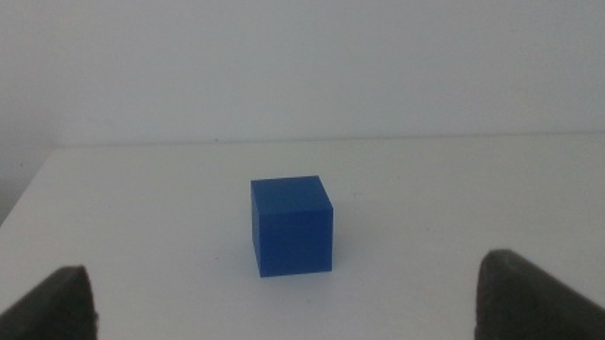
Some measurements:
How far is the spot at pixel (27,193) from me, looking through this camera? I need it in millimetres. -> The depth is 574 mm.
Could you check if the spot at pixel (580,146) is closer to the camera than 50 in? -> Yes.
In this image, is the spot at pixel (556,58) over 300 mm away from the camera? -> Yes.
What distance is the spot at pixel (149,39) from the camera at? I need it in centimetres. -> Roughly 60.8 cm from the viewpoint.
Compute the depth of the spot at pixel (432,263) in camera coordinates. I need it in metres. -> Looks like 0.475 m.
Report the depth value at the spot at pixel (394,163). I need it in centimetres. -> About 62.5 cm from the camera.
